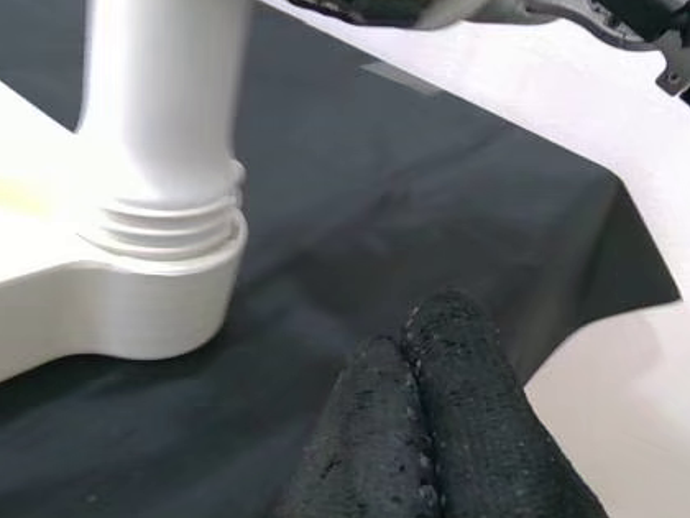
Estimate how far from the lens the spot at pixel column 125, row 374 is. Close to 25.9 centimeters.
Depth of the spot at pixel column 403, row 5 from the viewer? Roughly 21.9 centimeters.
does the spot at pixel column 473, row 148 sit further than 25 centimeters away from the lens yes
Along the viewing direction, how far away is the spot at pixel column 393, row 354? 8.3 centimeters.
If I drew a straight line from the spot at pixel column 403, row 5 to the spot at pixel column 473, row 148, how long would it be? Estimated: 32.4 centimeters.
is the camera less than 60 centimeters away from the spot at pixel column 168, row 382 yes
